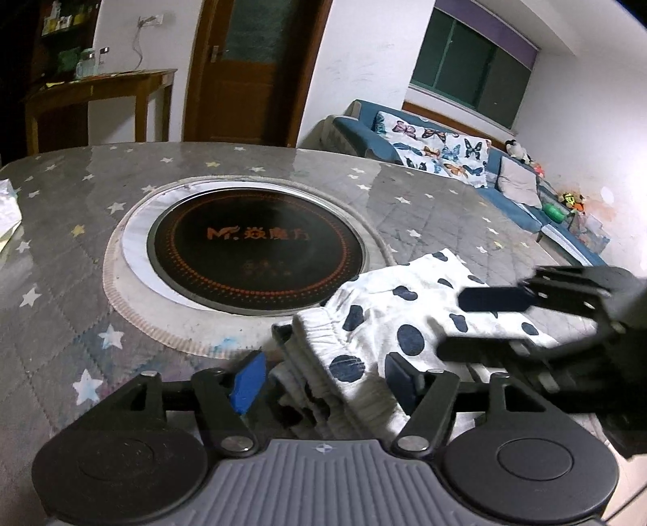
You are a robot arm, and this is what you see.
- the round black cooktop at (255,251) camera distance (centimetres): 30
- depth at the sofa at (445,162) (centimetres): 216
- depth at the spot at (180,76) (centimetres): 155
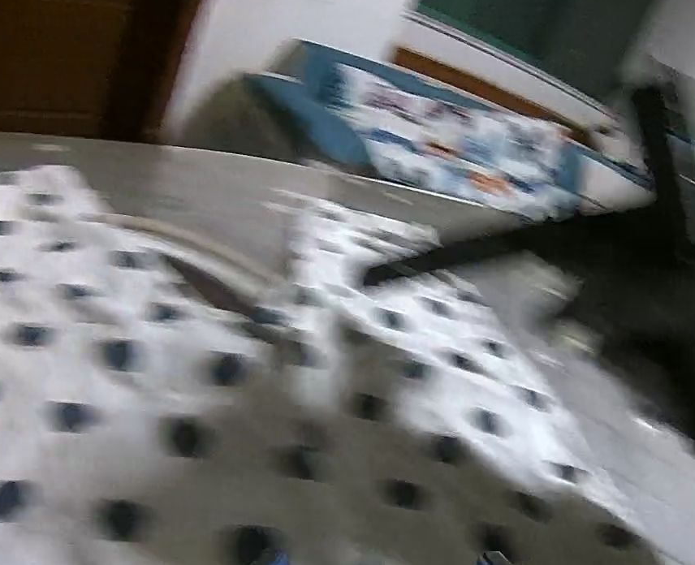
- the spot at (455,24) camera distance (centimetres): 314
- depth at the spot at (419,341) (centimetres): 38
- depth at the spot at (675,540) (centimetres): 29
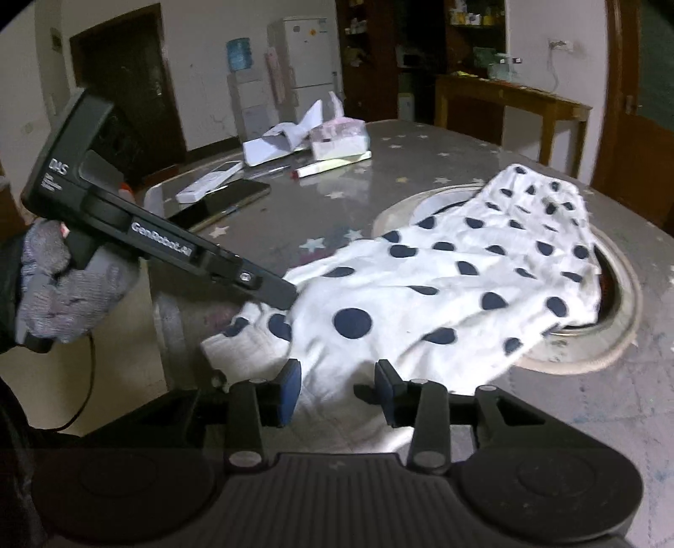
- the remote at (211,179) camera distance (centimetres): 48
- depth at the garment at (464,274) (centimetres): 24
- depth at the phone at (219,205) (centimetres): 41
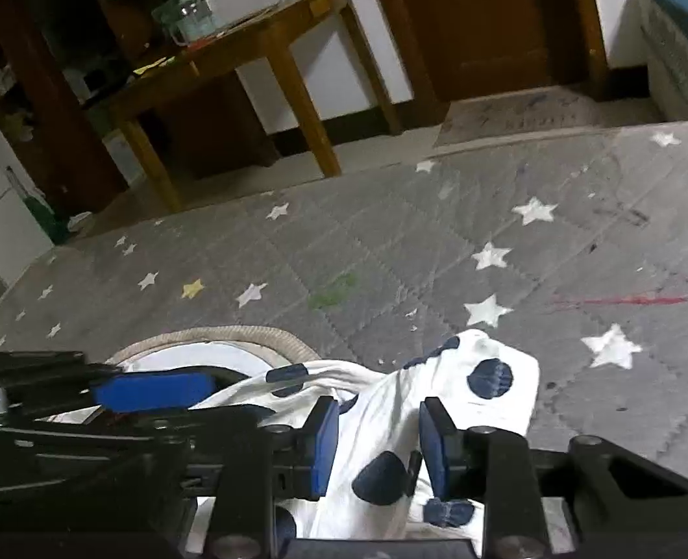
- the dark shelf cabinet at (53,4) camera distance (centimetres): 262
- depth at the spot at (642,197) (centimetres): 27
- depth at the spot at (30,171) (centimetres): 321
